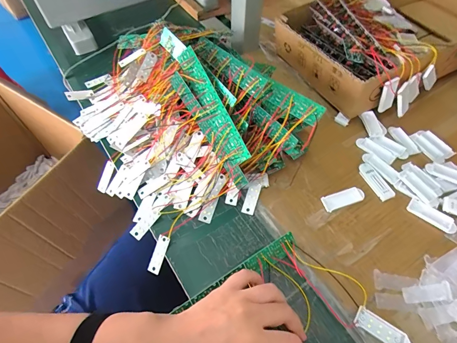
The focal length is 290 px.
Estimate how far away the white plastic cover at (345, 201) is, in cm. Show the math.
Endpoints: (323, 205), (363, 192)
True span: about 5.7 cm
Apparent span = sqrt((363 - 323)^2 + (205 - 192)^2) = 42 px
Depth = focal length * true span / apparent span = 290 * 5.7 / 42 = 39.4 cm
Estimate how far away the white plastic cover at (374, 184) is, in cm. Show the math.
Endpoints: (360, 164), (390, 199)
True span: about 6.3 cm
Apparent span = sqrt((390 - 360)^2 + (199 - 164)^2) = 46 px
Depth = focal length * true span / apparent span = 290 * 6.3 / 46 = 39.7 cm
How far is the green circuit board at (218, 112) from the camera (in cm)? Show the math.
Endpoints: (180, 54), (239, 164)
True span: about 16.2 cm
Apparent span = sqrt((239 - 180)^2 + (164 - 54)^2) = 125 px
Depth = focal length * true span / apparent span = 290 * 16.2 / 125 = 37.6 cm
